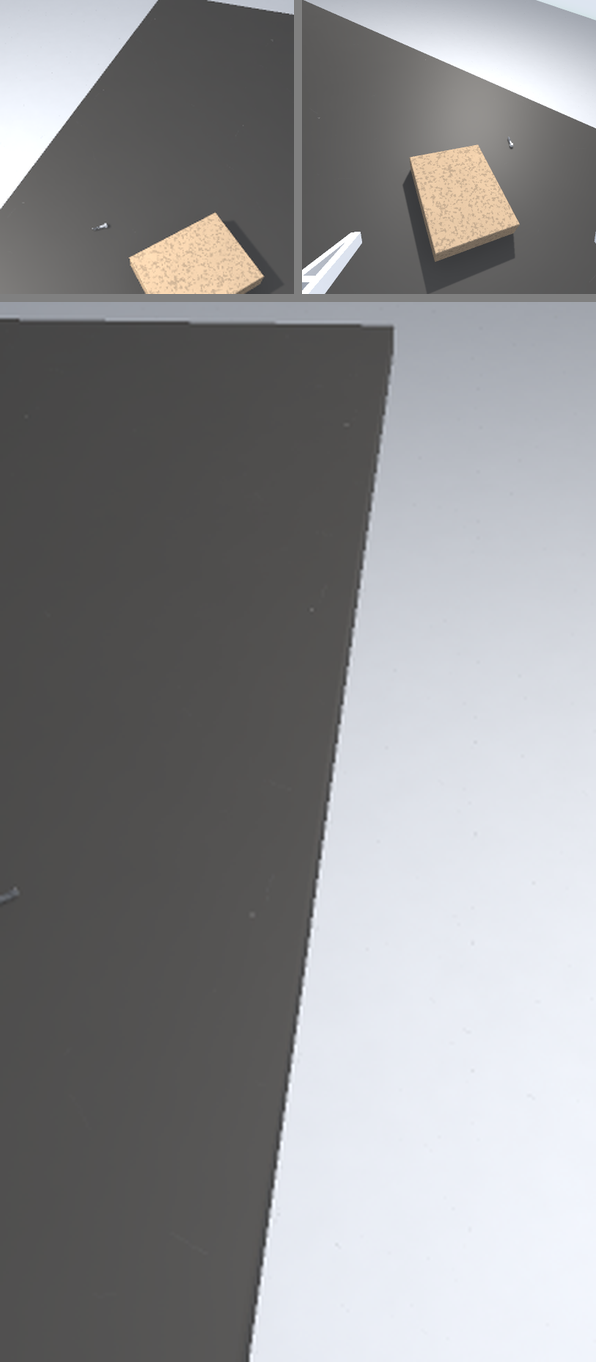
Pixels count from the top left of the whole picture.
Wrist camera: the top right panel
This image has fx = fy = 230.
Measure the box at column 460, row 201 to the spot at column 413, row 78, straight line.
about 351 millimeters
Between the spot at column 561, row 95 and the box at column 460, row 201, which is further from where the shot was taken?
the spot at column 561, row 95
The spot at column 367, row 152 is less than 200 millimeters from camera, true?
no
